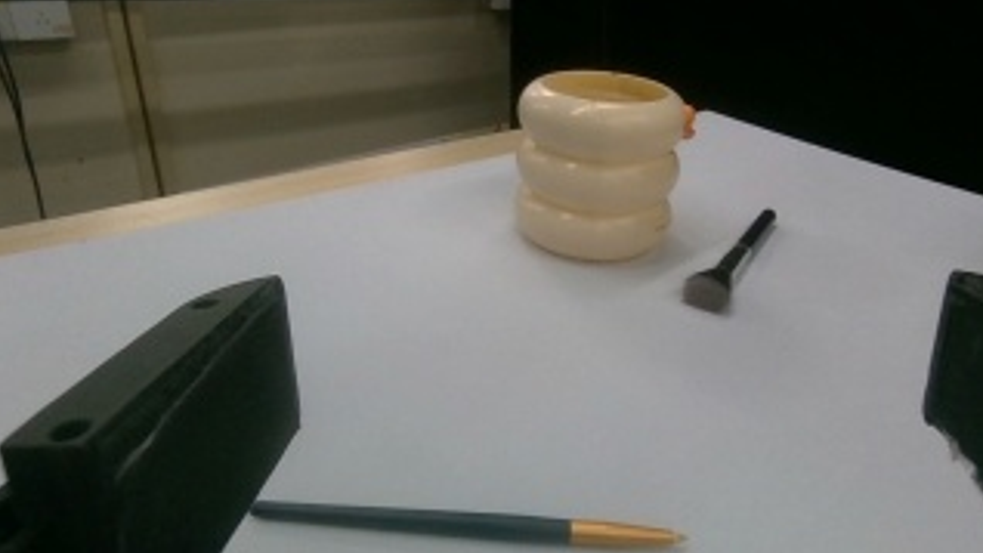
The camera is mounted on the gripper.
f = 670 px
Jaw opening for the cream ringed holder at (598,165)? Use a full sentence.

To fit around the cream ringed holder at (598,165), the fingers should spread 0.097 metres.

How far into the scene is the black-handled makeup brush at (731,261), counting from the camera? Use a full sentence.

From where the picture was taken, the black-handled makeup brush at (731,261) is about 0.403 metres away.

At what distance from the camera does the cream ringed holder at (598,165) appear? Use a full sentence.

The cream ringed holder at (598,165) lies at roughly 0.383 metres from the camera.

